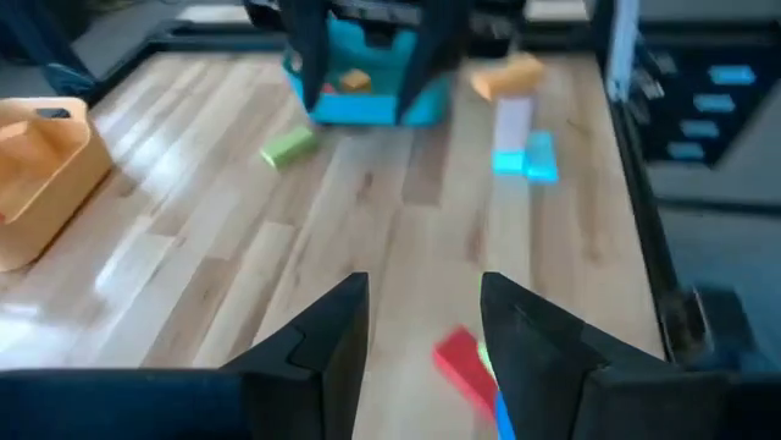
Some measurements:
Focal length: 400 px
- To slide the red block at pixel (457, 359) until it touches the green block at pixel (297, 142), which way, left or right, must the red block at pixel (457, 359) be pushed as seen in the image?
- Left.
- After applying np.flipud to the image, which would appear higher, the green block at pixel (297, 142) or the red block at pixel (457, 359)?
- The red block.
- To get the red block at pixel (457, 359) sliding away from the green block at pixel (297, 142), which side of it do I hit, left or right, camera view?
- Left.
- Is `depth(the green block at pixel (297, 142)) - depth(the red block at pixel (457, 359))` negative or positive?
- Positive.
